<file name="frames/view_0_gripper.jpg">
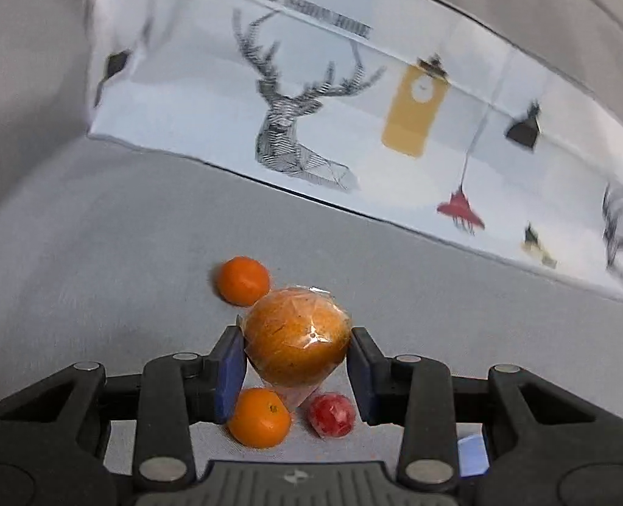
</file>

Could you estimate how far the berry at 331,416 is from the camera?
Around 28.4 cm
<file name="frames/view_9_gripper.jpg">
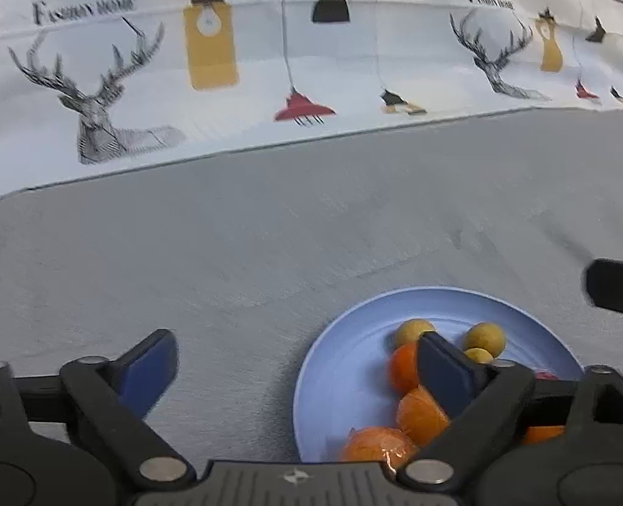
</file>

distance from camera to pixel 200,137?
Around 50.1 cm
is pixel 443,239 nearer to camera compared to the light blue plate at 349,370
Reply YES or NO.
NO
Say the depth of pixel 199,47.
Around 51.5 cm
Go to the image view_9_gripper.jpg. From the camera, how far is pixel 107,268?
Around 34.2 cm
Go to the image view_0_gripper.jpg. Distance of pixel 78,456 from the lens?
Around 6.0 cm
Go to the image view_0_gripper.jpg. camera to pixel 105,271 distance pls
Around 30.4 cm
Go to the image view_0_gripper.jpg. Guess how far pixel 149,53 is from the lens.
Around 44.5 cm
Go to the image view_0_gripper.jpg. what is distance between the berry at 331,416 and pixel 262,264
Around 12.7 cm
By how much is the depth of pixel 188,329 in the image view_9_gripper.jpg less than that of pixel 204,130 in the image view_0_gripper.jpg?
15.9 cm
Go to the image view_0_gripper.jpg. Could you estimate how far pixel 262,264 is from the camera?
Around 34.5 cm
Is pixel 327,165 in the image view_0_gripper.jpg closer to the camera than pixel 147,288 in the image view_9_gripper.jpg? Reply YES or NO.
NO
